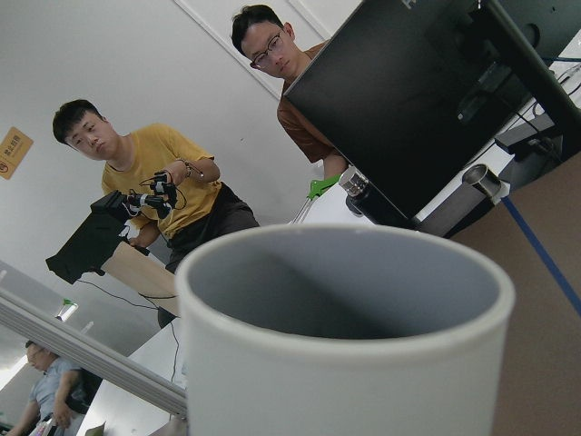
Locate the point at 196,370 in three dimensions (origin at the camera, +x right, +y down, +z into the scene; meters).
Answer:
(-0.020, 0.033, 0.090)

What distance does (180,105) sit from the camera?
2.576m

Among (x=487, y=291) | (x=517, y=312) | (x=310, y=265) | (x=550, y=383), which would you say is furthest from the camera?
(x=517, y=312)

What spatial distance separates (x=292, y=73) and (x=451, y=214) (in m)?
0.969

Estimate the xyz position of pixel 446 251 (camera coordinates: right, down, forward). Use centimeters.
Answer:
(4.3, 1.0, 11.8)

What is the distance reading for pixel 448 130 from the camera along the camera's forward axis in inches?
27.41

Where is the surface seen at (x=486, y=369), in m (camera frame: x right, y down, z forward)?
(0.040, 0.031, 0.086)

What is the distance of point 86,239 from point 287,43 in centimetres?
99.3

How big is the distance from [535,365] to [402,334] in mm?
420

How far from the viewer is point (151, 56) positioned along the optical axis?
242.1 cm

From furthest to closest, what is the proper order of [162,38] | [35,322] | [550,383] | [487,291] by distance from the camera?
[162,38] → [35,322] → [550,383] → [487,291]

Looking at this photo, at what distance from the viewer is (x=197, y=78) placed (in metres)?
2.483

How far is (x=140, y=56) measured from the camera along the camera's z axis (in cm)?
242.2

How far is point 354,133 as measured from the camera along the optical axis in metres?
0.657

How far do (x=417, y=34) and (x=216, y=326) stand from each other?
2.153 feet

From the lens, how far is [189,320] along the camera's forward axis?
3.49 inches

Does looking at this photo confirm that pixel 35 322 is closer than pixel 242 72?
Yes

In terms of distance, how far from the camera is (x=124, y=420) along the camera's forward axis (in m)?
1.544

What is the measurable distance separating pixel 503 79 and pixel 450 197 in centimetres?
22.5

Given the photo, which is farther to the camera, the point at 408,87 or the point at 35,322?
the point at 35,322

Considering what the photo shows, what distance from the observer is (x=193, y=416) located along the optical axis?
0.096 m
